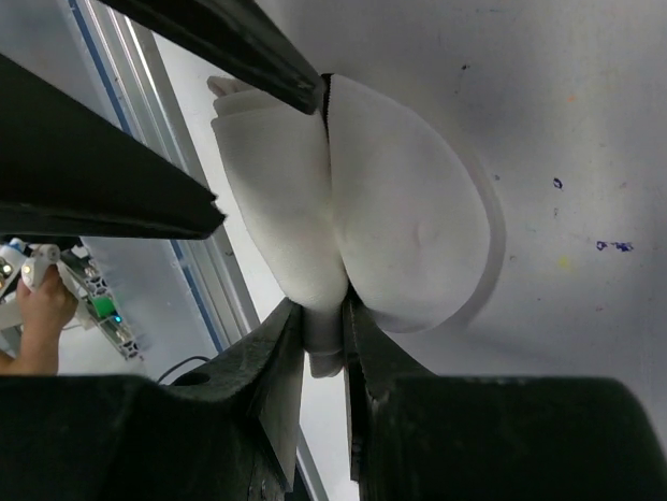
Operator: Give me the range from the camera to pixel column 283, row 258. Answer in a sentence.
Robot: From the lens, pixel column 283, row 258 is about 123 mm away.
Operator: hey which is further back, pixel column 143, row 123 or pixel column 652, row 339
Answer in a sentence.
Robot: When pixel column 143, row 123 and pixel column 652, row 339 are compared by camera distance, the farther is pixel column 143, row 123.
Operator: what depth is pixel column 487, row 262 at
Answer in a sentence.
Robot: The camera sees pixel column 487, row 262 at a depth of 105 mm.
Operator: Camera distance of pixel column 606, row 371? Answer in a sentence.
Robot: The distance between the lens and pixel column 606, row 371 is 93 mm.
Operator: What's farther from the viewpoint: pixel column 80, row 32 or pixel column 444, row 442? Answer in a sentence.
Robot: Given pixel column 80, row 32 and pixel column 444, row 442, the farther one from the lens is pixel column 80, row 32.
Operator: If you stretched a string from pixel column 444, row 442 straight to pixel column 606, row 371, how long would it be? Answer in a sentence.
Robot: The distance from pixel column 444, row 442 to pixel column 606, row 371 is 82 mm.
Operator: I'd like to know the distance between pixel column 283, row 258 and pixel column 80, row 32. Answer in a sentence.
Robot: Measured point to point, pixel column 283, row 258 and pixel column 80, row 32 are 221 mm apart.
